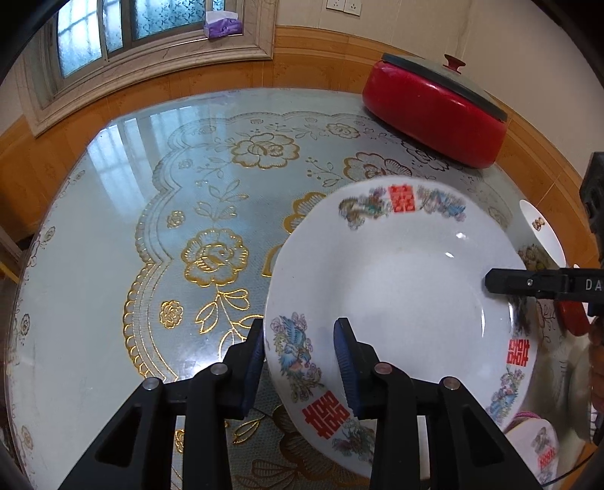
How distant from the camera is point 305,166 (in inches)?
9.47

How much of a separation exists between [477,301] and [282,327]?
141 mm

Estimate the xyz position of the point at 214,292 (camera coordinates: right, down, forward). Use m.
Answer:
(-0.059, 0.020, 0.151)

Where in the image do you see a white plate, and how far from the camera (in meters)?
(396, 283), 0.139 meters

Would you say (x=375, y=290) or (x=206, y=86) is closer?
(x=375, y=290)

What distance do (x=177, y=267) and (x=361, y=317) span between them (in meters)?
0.134

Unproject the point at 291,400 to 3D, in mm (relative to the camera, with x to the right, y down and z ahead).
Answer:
(-4, 54, 79)

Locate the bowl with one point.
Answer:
(544, 234)

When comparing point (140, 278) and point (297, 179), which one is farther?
point (297, 179)

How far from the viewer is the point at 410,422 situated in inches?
1.88

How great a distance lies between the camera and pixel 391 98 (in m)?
0.297

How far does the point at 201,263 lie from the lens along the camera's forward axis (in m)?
0.162

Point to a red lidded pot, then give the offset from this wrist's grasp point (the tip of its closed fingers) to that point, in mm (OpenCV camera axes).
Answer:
[434, 113], offset (212, -272, 134)

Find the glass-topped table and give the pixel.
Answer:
[113, 226]

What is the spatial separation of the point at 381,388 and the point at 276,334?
1.85 inches

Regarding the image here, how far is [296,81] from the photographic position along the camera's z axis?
86.8 centimetres

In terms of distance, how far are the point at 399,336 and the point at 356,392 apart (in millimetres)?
71

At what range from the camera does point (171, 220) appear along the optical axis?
18.1 centimetres

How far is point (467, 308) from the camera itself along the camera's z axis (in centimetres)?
13.0

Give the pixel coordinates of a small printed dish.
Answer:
(536,449)

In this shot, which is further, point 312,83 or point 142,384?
point 312,83

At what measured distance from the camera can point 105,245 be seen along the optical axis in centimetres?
15.8
